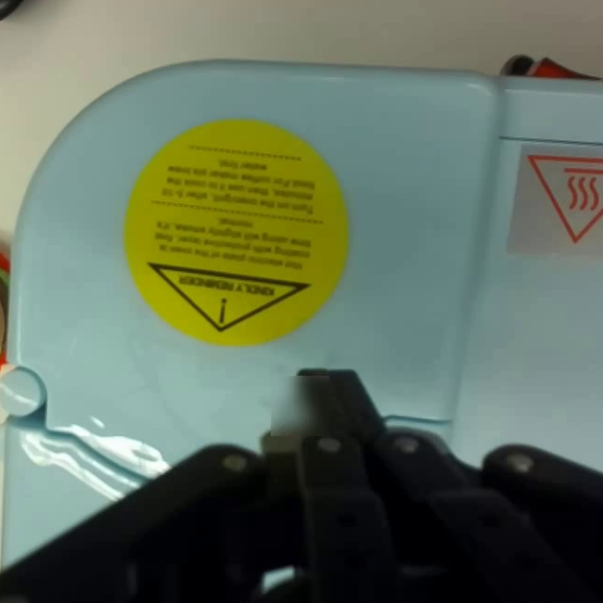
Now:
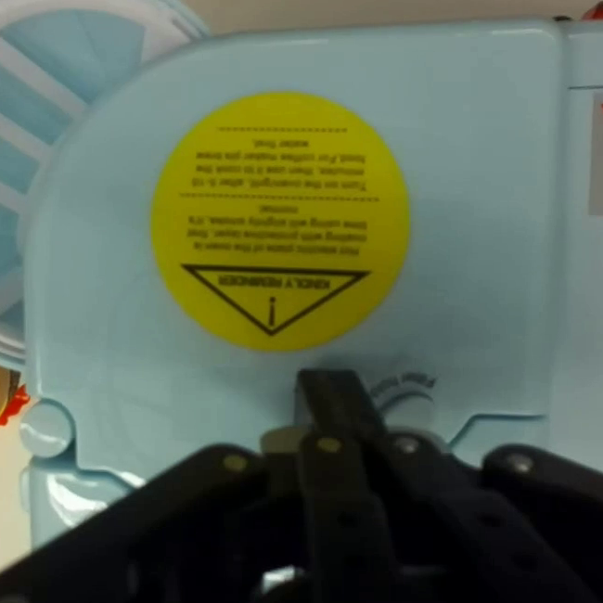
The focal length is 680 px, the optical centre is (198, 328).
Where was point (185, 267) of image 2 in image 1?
[150, 265]
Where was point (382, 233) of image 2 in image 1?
[323, 252]
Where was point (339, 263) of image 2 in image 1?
[283, 274]
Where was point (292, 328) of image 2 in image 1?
[239, 327]
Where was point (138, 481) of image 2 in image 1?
[100, 446]
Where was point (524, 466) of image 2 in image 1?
on the gripper
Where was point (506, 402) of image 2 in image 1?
[416, 406]
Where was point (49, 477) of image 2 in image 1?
[22, 434]
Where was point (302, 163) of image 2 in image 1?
[260, 184]
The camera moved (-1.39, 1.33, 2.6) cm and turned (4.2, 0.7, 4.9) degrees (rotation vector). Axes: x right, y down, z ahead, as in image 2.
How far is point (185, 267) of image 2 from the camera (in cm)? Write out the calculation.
Match in image 1: (150, 265)
Lens distortion: small
With the camera's turn undone = (150, 265) rotated by (-4.2, -0.7, -4.9) degrees = (139, 320)
Parallax in y = 320 − 267 = 53 px
Pixels from centre = 320 − 328 = -8 px
Depth = (focal length × move down − pixels from centre × move ahead) ÷ parallax = (680 × 1.33 − (-8) × 2.6) ÷ 53 = (904.4 − (-20.8)) ÷ 53 = 925.2 ÷ 53 = 17.5 cm
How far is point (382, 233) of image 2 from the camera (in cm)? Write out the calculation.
Match in image 1: (323, 252)
Lens distortion: small
With the camera's turn undone = (323, 252) rotated by (-4.2, -0.7, -4.9) degrees = (309, 292)
Parallax in x = 309 − 382 = -73 px
Pixels from centre = 309 − 198 = 111 px
Depth = (focal length × move right − pixels from centre × move ahead) ÷ parallax = (680 × (-1.39) − 111 × 2.6) ÷ (-73) = (-945.2 − 288.6) ÷ (-73) = -1233.8 ÷ (-73) = 16.9 cm
